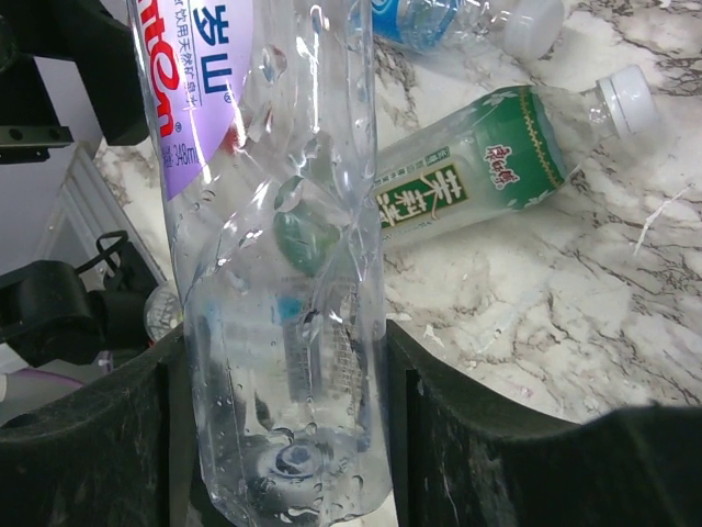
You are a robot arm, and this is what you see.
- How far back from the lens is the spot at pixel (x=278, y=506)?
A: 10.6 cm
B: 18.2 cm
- A
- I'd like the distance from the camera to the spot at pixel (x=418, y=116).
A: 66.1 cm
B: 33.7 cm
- B
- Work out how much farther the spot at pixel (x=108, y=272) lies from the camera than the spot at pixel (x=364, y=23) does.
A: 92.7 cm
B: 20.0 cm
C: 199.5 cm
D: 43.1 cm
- D
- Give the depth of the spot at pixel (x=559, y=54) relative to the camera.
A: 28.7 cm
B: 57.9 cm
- A
